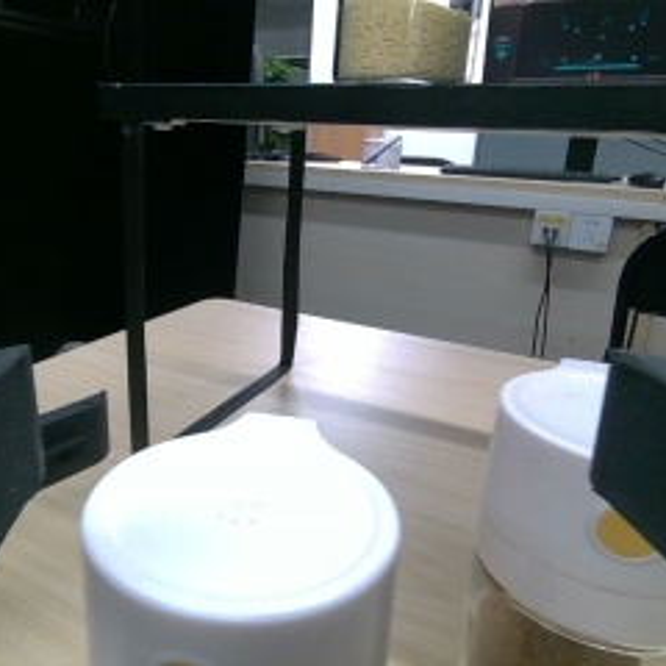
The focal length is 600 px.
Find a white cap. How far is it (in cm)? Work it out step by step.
Position in the image: (242, 523)
Edge pixels: (84, 539), (398, 539)
Apparent size = 398 − 84 = 314 px
Real size ≈ 5.4 cm
Distance = focal length × real size / apparent size = 600 × 5.4 / 314 = 10.3 cm
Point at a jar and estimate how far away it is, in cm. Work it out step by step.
Position in the image: (400, 34)
Edge pixels: (337, 41), (467, 41)
Apparent size = 467 − 337 = 130 px
Real size ≈ 5.1 cm
Distance = focal length × real size / apparent size = 600 × 5.1 / 130 = 23.5 cm
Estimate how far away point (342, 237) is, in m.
1.70
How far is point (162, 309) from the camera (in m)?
1.60
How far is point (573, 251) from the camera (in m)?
1.43
